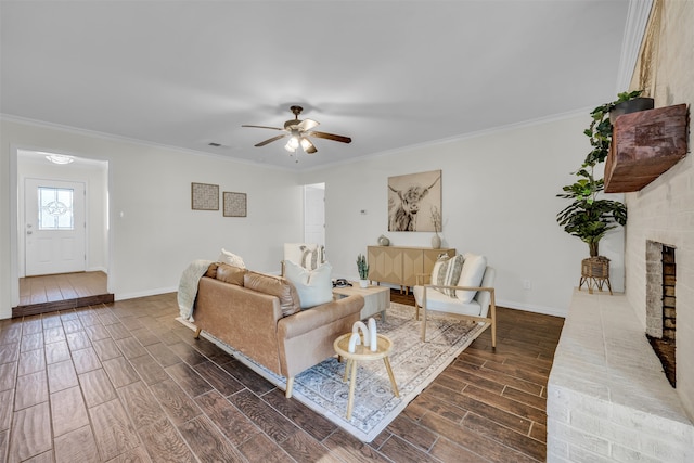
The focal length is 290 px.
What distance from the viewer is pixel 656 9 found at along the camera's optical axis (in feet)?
5.32

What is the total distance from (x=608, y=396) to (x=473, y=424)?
31.1 inches

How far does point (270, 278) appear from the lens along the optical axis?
2279mm

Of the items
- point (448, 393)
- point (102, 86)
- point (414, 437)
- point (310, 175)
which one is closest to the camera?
point (414, 437)

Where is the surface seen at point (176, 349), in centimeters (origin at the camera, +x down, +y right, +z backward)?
(115, -166, -282)

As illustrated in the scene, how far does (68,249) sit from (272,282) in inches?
278

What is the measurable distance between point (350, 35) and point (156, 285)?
500 centimetres

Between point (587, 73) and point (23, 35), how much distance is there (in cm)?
465

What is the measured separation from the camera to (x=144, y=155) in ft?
16.0

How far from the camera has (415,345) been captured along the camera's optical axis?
285cm

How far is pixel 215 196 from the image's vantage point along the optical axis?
575 centimetres

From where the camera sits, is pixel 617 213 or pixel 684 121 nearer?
pixel 684 121

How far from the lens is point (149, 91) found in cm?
303

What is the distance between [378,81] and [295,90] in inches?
33.3

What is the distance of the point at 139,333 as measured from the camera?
3217 millimetres

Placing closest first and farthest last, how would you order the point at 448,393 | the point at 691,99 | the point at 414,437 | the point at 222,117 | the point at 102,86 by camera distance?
1. the point at 691,99
2. the point at 414,437
3. the point at 448,393
4. the point at 102,86
5. the point at 222,117

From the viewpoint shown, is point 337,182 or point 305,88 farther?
point 337,182

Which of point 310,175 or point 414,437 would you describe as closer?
point 414,437

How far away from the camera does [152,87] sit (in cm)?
293

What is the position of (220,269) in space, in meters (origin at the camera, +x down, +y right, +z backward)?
(0.36, -1.21, -2.77)

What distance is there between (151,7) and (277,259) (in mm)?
5444

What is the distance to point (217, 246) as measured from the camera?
5.83 m

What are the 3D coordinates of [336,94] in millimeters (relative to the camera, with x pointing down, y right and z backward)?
(-1443, -109, -3062)
